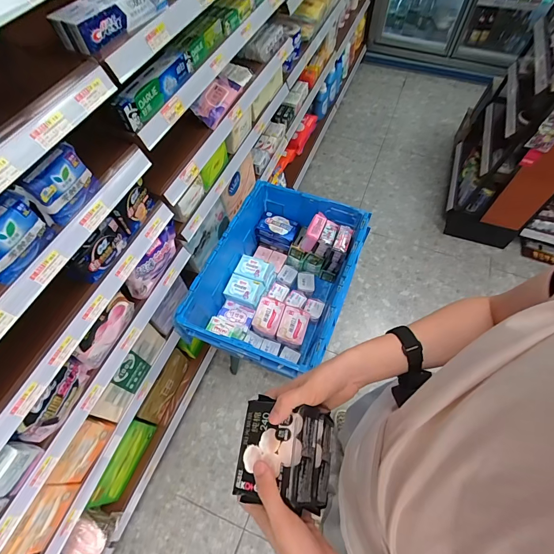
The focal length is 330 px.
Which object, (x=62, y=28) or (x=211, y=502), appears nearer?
(x=62, y=28)

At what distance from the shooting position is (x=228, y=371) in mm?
1534

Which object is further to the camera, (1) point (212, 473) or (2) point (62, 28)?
(1) point (212, 473)

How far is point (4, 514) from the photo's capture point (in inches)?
27.75

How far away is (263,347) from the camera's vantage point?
109.6 cm

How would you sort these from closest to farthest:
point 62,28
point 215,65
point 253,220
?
point 62,28, point 215,65, point 253,220

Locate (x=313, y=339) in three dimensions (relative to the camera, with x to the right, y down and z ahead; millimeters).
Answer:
(128, 220, 1154)

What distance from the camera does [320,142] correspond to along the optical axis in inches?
83.41

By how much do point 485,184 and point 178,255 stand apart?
1475mm

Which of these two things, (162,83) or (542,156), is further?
(542,156)

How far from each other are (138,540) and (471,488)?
58.28 inches

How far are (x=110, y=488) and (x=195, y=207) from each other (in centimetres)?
96.9

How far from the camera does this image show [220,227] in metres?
1.284

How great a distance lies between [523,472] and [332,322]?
0.674 m

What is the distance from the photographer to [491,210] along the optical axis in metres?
1.679

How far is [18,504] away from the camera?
0.729 m

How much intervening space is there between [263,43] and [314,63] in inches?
28.21

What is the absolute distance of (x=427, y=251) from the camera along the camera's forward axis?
183.0 cm

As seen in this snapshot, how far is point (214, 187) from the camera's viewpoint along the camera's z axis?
1.104 metres

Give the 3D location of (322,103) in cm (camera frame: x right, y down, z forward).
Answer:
(27.1, -104.1, 196.2)

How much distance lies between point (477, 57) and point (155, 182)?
6.177 feet

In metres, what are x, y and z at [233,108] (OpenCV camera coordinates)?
(-0.133, -0.516, 1.004)

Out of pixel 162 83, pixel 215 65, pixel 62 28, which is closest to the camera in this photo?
pixel 62 28
